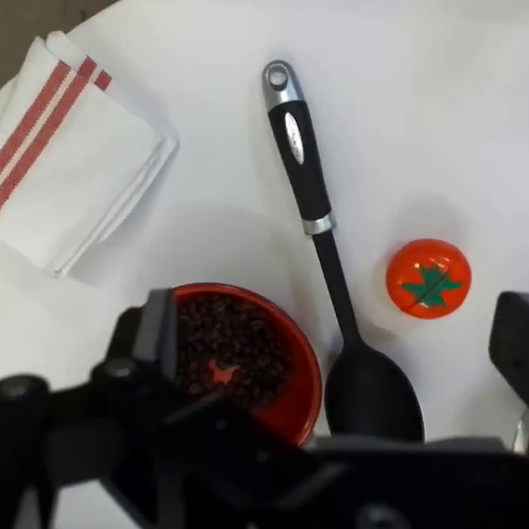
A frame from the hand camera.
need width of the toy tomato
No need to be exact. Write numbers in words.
Fifty-eight millimetres
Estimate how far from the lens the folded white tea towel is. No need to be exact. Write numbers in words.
Four hundred forty millimetres
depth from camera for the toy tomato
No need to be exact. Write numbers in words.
Four hundred eleven millimetres
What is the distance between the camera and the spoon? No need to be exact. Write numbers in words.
Four hundred forty-two millimetres
